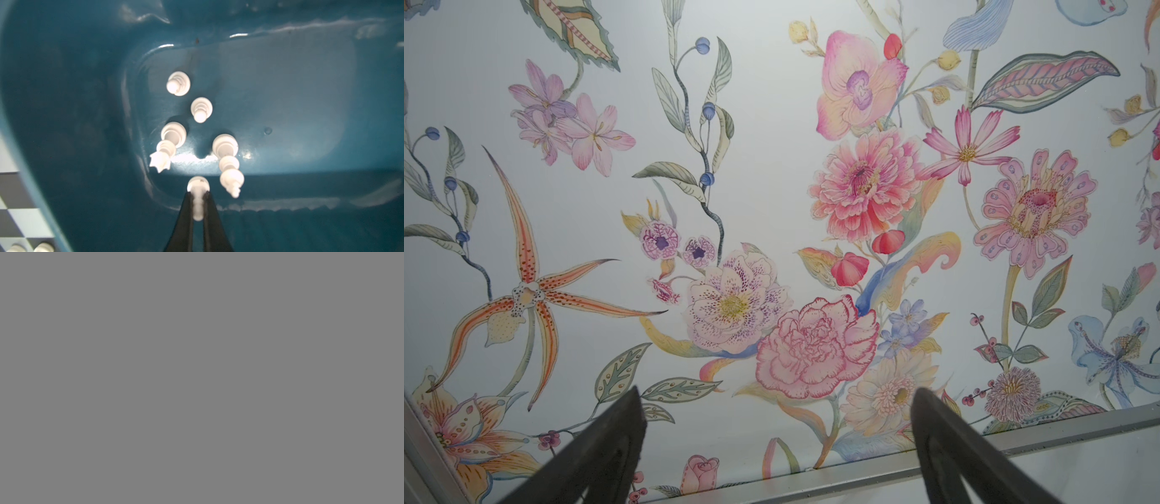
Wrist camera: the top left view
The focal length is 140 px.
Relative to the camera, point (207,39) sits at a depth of 92 mm.
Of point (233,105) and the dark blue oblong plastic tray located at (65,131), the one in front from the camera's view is the dark blue oblong plastic tray located at (65,131).
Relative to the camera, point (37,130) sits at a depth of 58 mm.
